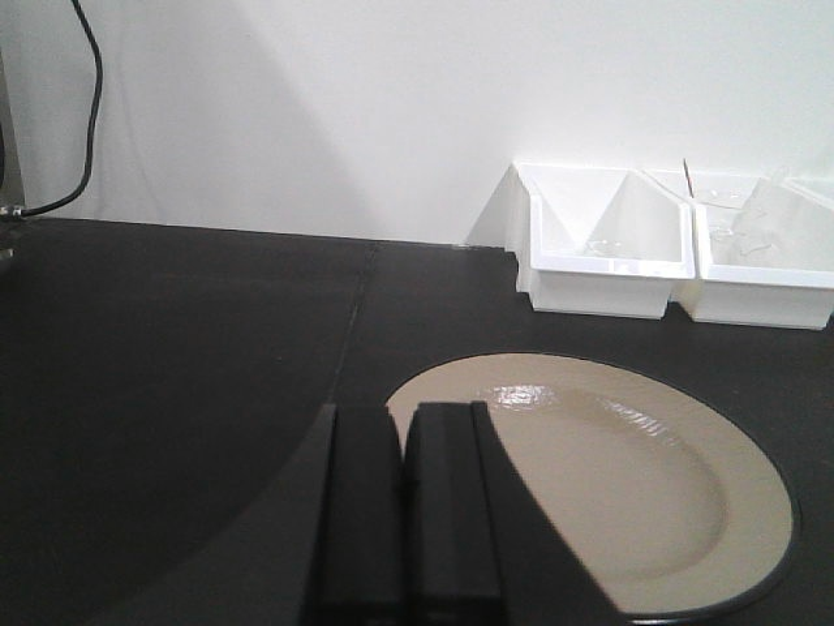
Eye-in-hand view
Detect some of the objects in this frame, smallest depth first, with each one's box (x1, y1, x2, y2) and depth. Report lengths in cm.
1. beige plate: [388, 353, 792, 614], 34.9 cm
2. white plastic bin: [648, 171, 834, 329], 75.1 cm
3. white plastic bin: [506, 163, 695, 318], 83.0 cm

